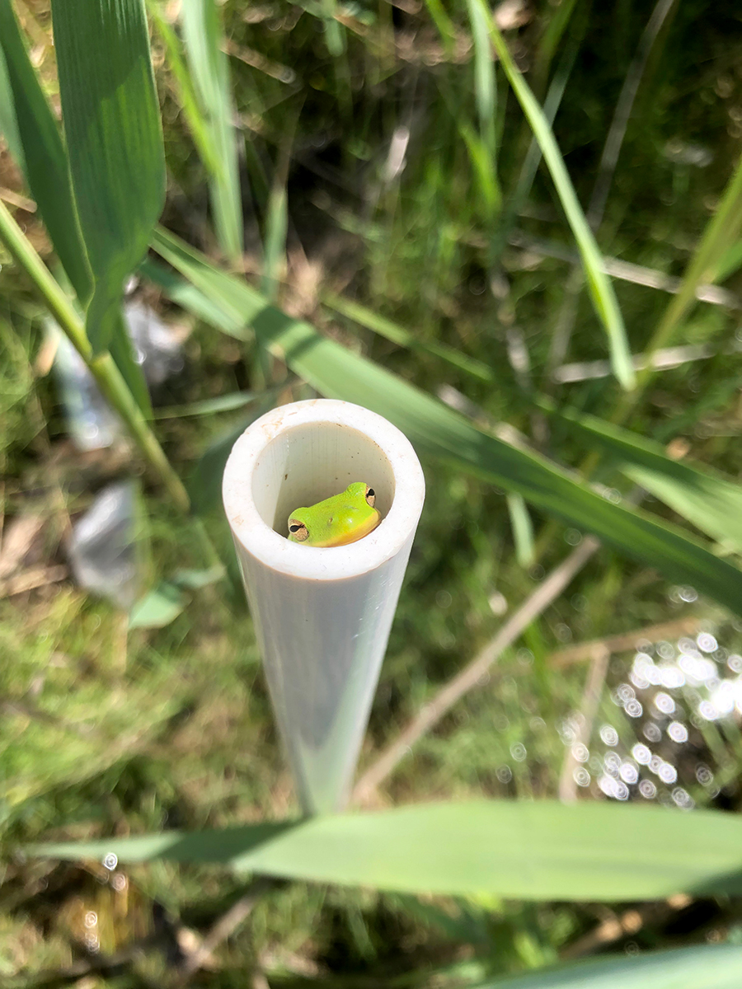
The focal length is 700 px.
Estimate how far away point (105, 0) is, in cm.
14.8
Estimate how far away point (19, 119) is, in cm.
19.6
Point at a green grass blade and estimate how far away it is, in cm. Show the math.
Pixel: (570, 211)
Opposite edges: (481, 0), (632, 386)
Size in pixels = √((632 − 481)² + (386 − 0)²) = 414 px
True size ≈ 16.4 cm
Distance from the camera = focal length × true size ÷ size in pixels = 700 × 16.4 ÷ 414 = 27.7 cm
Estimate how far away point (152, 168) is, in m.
0.172
